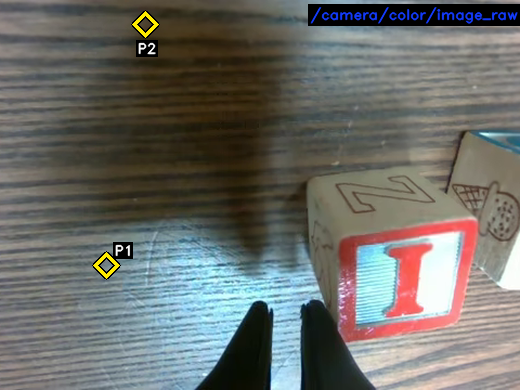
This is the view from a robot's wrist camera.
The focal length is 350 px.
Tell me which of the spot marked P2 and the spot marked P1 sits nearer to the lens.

the spot marked P2

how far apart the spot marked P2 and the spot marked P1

~6.4 cm

